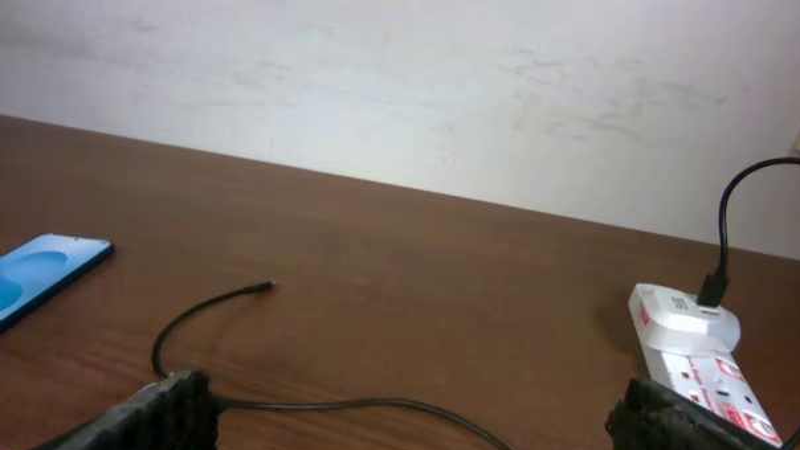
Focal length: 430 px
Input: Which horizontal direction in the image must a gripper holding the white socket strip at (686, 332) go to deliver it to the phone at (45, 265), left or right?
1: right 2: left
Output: 2
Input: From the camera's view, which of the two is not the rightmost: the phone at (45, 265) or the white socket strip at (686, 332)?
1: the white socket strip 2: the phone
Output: 2
